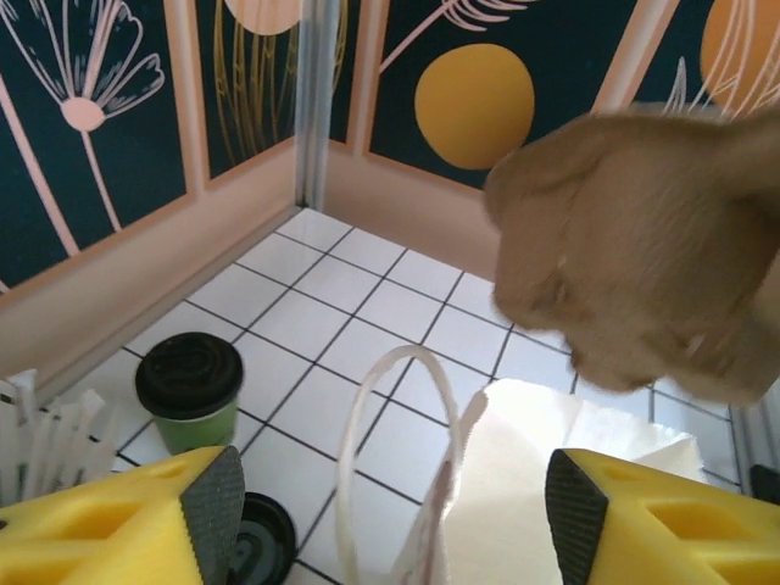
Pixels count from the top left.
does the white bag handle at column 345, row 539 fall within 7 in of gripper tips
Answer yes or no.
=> no
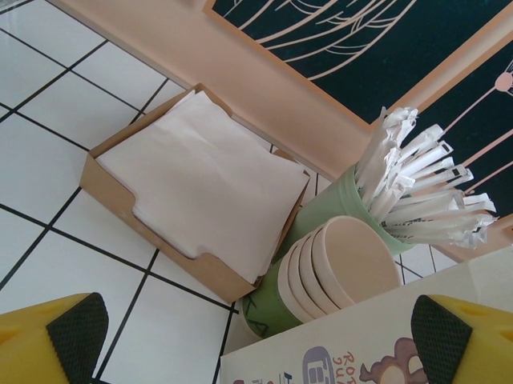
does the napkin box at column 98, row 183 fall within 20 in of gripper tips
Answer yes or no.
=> yes
